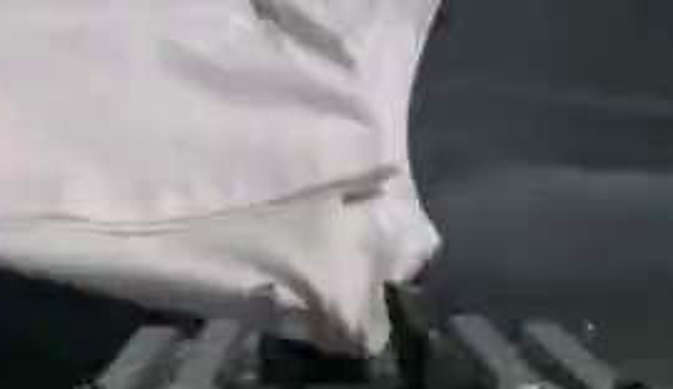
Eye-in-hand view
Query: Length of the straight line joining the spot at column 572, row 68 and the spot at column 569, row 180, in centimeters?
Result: 6.4
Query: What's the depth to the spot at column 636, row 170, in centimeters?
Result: 32.7
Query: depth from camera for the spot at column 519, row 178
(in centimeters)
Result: 31.8
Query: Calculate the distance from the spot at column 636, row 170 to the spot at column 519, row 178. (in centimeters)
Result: 4.9
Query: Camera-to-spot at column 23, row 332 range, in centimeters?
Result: 25.8
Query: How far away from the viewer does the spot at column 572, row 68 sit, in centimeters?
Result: 35.8
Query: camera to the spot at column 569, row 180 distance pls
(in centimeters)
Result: 31.9
